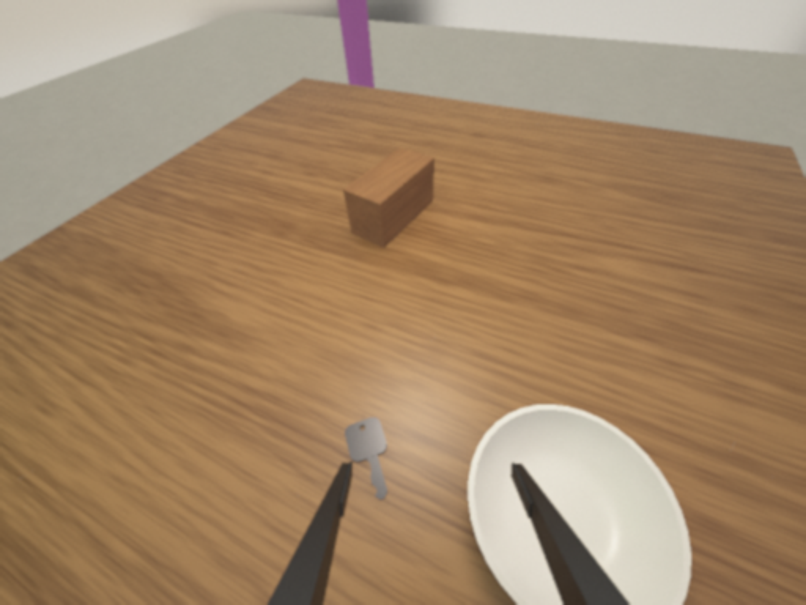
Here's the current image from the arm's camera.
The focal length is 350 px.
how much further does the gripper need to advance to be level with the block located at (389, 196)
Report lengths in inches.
~8.3 inches
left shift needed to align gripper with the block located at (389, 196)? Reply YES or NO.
YES
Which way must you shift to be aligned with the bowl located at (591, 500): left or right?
right
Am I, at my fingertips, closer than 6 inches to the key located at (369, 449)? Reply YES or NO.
YES
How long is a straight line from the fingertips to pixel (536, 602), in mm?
~92 millimeters
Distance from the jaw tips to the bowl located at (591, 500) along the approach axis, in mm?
~52 millimeters
